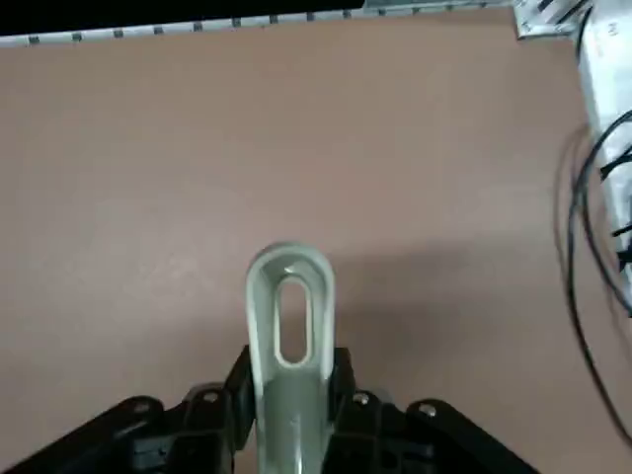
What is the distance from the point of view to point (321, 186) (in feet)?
1.292

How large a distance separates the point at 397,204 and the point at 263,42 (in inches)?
8.66

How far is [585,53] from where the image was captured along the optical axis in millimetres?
441

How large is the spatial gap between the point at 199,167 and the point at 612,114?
18.40 inches

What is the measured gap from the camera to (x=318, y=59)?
404mm

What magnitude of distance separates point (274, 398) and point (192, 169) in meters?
0.293

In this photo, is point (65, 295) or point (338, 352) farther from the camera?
point (65, 295)

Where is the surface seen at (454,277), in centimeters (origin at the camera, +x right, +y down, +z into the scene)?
(14.4, 3.7, 40.3)

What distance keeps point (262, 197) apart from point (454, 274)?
0.216 meters

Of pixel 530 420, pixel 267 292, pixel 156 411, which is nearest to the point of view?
pixel 156 411

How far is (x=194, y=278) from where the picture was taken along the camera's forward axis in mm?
372

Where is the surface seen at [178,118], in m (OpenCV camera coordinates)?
(-0.140, -0.124, 0.382)

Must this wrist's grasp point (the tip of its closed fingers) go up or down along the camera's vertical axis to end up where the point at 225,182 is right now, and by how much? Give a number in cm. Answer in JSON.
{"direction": "up", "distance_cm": 11.1}

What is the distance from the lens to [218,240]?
377mm

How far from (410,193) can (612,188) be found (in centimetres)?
24.1

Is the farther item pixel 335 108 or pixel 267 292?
pixel 335 108

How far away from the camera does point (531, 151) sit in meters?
0.425

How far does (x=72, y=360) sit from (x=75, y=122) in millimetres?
227

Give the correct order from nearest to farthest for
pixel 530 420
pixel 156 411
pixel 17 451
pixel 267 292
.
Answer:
pixel 156 411 < pixel 267 292 < pixel 17 451 < pixel 530 420

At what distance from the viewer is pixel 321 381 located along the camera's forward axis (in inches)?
5.33

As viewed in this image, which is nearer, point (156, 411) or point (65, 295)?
point (156, 411)

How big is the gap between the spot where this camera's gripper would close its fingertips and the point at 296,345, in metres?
0.225

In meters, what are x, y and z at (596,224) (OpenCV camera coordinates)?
(0.314, -0.020, 0.427)

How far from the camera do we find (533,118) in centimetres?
42.8

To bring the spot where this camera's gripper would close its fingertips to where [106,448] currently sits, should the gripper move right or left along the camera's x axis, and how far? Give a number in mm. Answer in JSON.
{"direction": "left", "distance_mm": 41}

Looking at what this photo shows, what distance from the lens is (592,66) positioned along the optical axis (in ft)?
1.447

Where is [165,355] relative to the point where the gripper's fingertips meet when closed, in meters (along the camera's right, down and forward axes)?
(-0.137, 0.057, 0.207)
